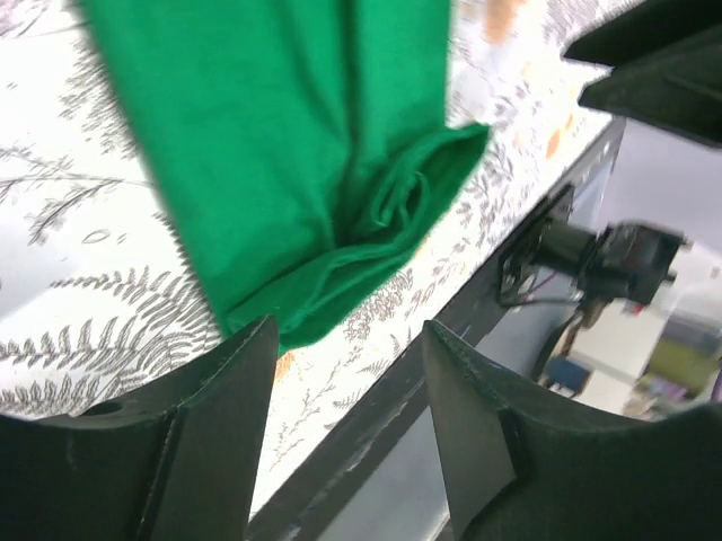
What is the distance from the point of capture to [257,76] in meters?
0.181

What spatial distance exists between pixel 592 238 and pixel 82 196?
0.520 metres

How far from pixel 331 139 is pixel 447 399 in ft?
0.501

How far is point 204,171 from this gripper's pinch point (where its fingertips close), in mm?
89

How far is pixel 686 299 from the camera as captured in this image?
0.440m

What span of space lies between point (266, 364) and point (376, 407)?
28.4 centimetres

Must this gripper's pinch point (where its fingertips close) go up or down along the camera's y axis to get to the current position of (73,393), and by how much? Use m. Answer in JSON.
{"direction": "down", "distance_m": 0.030}

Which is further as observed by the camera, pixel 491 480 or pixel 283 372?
pixel 283 372

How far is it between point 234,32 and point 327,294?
124mm

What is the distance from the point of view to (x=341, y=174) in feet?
0.755

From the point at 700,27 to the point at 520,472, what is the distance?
0.277 m

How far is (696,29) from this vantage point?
22.9 cm

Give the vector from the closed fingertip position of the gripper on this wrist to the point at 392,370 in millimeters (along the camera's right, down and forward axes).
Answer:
(37, 67, 243)

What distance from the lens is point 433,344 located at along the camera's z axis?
0.413 ft

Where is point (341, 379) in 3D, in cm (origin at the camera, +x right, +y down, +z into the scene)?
(-0.8, 7.8, 33.1)

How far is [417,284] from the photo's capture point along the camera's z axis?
36.9 cm

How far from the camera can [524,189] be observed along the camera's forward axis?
1.550 ft

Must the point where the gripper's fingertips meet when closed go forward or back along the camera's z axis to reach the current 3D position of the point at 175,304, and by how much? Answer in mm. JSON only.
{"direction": "forward", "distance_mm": 49}

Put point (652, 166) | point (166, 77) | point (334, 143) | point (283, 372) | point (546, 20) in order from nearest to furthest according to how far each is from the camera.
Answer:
point (166, 77), point (334, 143), point (283, 372), point (546, 20), point (652, 166)

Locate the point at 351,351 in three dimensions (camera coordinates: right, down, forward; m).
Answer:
(0.000, 0.057, 0.328)

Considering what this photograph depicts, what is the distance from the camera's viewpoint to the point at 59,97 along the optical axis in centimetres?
13.8

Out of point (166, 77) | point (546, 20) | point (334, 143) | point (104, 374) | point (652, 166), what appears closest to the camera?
point (166, 77)

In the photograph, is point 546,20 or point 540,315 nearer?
point 546,20

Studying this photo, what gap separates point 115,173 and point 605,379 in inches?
116.05

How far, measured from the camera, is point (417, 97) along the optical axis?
0.263m

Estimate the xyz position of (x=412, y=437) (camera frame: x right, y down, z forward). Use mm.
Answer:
(68, 185, 500)

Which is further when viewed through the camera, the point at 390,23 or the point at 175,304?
the point at 390,23
